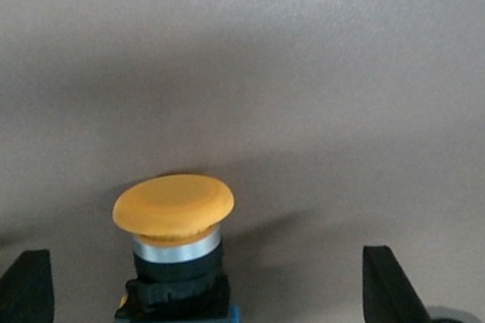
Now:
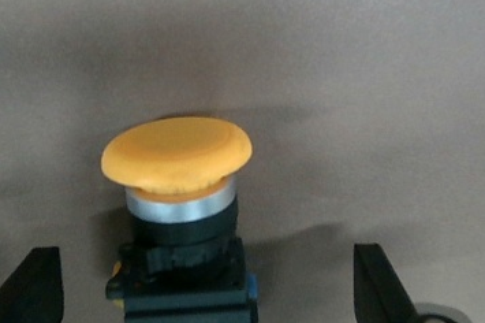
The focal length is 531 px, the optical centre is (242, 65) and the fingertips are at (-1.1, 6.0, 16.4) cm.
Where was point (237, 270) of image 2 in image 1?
[222, 302]
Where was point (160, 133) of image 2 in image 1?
[160, 189]
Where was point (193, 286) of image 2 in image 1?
[185, 315]
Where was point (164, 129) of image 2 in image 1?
[164, 185]
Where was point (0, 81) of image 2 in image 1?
[32, 128]
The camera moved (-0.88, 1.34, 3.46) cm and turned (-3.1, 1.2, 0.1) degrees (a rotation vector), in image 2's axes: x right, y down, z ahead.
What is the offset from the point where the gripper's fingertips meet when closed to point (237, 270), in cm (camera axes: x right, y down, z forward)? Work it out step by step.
In image 1: (222, 302)
Lens distortion: small
Corrected for the turn = (222, 302) rotated by (3.1, -1.2, -0.1) degrees = (212, 269)
Disparity in x = 212 - 237 = -25 px
Pixels from centre = 212 - 242 = -30 px
Depth = (focal length × move right - pixels from centre × move ahead) / disparity = (531 × (-0.88) - (-30) × 3.46) / (-25) = (-467.28 - (-103.8)) / (-25) = -363.48 / (-25) = 14.5 cm
Right of the camera = (x - centre x) × depth / focal length = (237 - 242) × 14.5 / 531 = -0.1 cm
Down from the camera = (y - centre y) × depth / focal length = (270 - 65) × 14.5 / 531 = 5.6 cm
Offset = (right, down, depth) - fingertips = (-0.1, 5.6, 14.5) - (-1.1, 6.0, 16.4) = (1.0, -0.4, -1.9) cm
Is that point where the fingertips would close? yes
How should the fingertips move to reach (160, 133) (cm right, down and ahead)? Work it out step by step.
In image 1: (160, 189)
Lens distortion: small
Corrected for the turn = (160, 189) rotated by (3.1, -1.2, -0.1) degrees = (150, 160)
Disparity in y = 160 - 133 = 27 px
Pixels from centre = 160 - 65 = 95 px
Depth = (focal length × move down - pixels from centre × move ahead) / disparity = (531 × 1.34 - 95 × 3.46) / 27 = (711.54 - 328.7) / 27 = 382.84 / 27 = 14.2 cm
Right of the camera = (x - centre x) × depth / focal length = (160 - 242) × 14.2 / 531 = -2.2 cm
Down from the camera = (y - centre y) × depth / focal length = (133 - 65) × 14.2 / 531 = 1.8 cm
Offset = (right, down, depth) - fingertips = (-2.2, 1.8, 14.2) - (-1.1, 6.0, 16.4) = (-1.1, -4.2, -2.2) cm
Is that point where the fingertips would close? no
